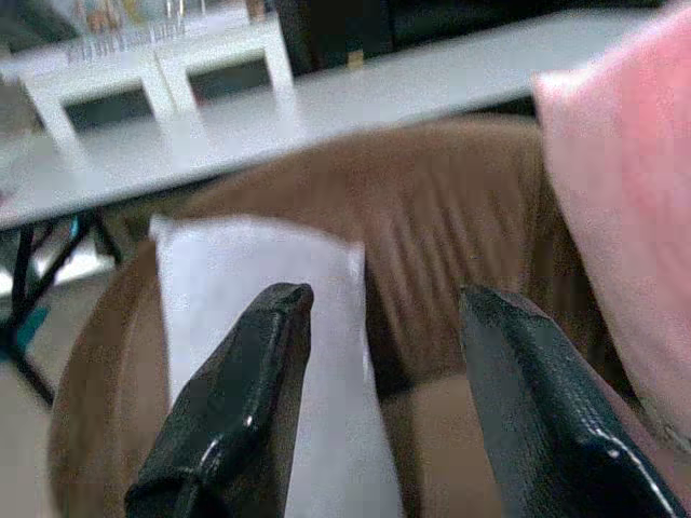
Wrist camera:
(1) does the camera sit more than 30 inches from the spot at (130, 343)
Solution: nope
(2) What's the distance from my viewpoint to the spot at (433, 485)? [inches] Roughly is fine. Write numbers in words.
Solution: twenty-two inches
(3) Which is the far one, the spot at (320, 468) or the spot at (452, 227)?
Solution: the spot at (452, 227)
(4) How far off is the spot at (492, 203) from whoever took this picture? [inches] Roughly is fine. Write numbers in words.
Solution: twenty-five inches
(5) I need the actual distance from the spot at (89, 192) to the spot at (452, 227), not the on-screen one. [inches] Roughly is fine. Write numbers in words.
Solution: twenty-eight inches
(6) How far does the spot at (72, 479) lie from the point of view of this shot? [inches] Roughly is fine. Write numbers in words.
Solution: eighteen inches
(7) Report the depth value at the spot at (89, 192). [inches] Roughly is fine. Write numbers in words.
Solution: thirty-four inches
